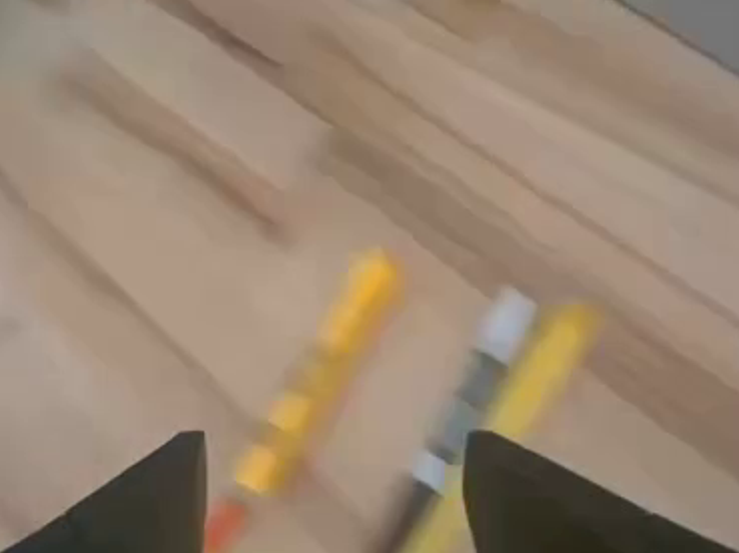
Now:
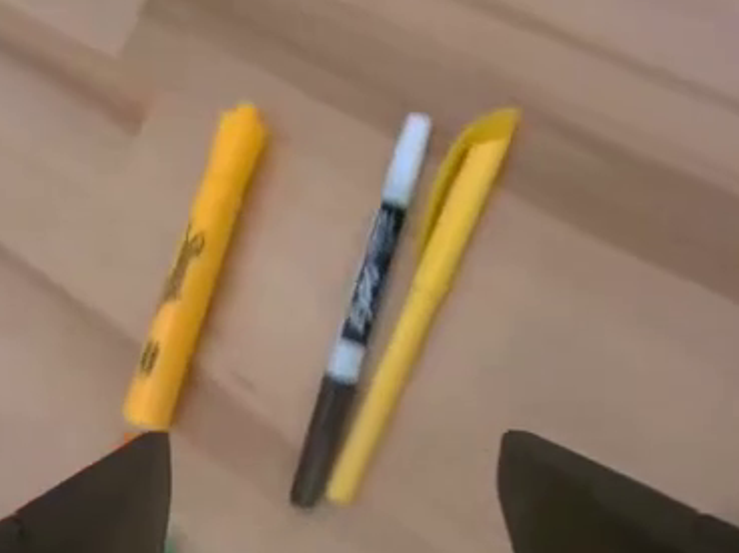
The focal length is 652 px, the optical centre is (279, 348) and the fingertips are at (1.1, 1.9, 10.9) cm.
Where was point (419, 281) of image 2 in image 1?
[501, 418]
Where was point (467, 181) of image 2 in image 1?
[552, 349]
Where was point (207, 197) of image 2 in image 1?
[342, 319]
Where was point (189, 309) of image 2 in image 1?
[311, 404]
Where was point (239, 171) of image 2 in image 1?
[371, 304]
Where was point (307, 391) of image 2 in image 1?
[391, 489]
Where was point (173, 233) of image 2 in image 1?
[299, 336]
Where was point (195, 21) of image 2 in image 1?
[358, 183]
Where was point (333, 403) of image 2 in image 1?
[415, 504]
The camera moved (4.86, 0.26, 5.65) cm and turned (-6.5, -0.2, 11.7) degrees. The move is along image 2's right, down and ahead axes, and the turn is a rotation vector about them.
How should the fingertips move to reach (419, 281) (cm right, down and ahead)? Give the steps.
Same point in image 1: (501, 418)
Lens distortion: small
Corrected for the turn = (501, 418) rotated by (6.5, 0.2, -11.7) degrees = (505, 298)
Shift in x = 505 − 419 = 86 px
Pixels from centre = 505 − 279 = 226 px
Depth = (focal length × move right − pixels from centre × move ahead) ÷ shift = (652 × 4.86 − 226 × 5.65) ÷ 86 = (3168.72 − 1276.9) ÷ 86 = 1891.82 ÷ 86 = 22.0 cm
Right of the camera = (x − centre x) × depth ÷ focal length = (419 − 279) × 22.0 ÷ 652 = 4.7 cm
Down from the camera = (y − centre y) × depth ÷ focal length = (281 − 348) × 22.0 ÷ 652 = -2.3 cm
From the fingertips = (right, down, depth) − fingertips = (4.7, -2.3, 22.0) − (1.1, 1.9, 10.9) = (3.6, -4.2, 11.1) cm
Between the fingers? no
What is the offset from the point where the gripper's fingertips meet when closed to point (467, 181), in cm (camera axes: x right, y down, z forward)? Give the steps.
Same point in image 1: (552, 349)
Lens distortion: small
Corrected for the turn = (552, 349) rotated by (6.5, 0.2, -11.7) degrees = (545, 219)
Shift in x = 545 − 467 = 78 px
Pixels from centre = 545 − 279 = 266 px
Depth = (focal length × move right − pixels from centre × move ahead) ÷ shift = (652 × 4.86 − 266 × 5.65) ÷ 78 = (3168.72 − 1502.9) ÷ 78 = 1665.82 ÷ 78 = 21.4 cm
Right of the camera = (x − centre x) × depth ÷ focal length = (467 − 279) × 21.4 ÷ 652 = 6.2 cm
Down from the camera = (y − centre y) × depth ÷ focal length = (181 − 348) × 21.4 ÷ 652 = -5.5 cm
From the fingertips = (right, down, depth) − fingertips = (6.2, -5.5, 21.4) − (1.1, 1.9, 10.9) = (5.1, -7.4, 10.5) cm
Between the fingers? no
